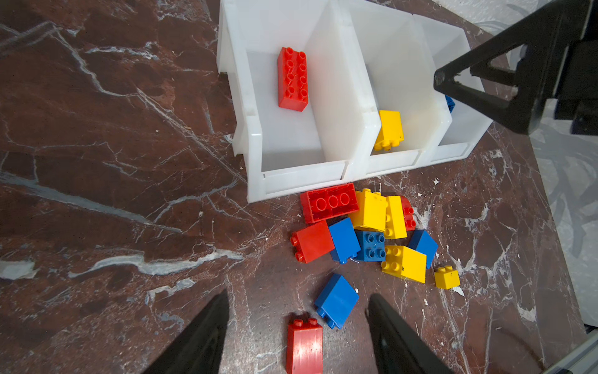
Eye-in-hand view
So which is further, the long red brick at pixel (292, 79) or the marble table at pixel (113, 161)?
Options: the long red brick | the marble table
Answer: the long red brick
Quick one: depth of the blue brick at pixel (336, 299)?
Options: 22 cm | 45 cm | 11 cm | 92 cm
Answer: 22 cm
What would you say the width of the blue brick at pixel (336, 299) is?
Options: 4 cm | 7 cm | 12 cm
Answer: 4 cm
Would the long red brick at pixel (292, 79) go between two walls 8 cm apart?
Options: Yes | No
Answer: Yes
